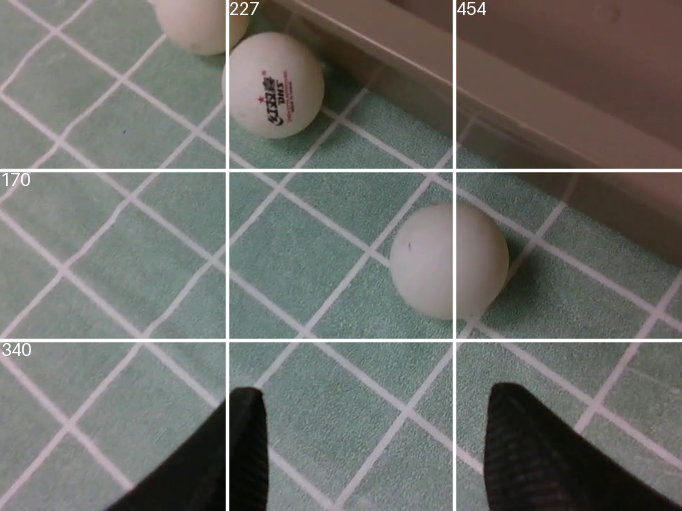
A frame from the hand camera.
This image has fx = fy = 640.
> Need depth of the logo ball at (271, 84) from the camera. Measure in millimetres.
240 mm
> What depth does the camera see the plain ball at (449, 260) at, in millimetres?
203 mm
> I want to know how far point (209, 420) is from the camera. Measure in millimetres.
102 mm
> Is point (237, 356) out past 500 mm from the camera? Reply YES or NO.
NO
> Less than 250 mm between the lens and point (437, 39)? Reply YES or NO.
YES
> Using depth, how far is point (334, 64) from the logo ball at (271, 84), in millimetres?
42 mm
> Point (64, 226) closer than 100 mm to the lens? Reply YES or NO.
NO
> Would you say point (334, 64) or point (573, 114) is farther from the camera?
point (334, 64)
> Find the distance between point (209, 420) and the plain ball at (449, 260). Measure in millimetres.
118 mm
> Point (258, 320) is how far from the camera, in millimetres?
244 mm
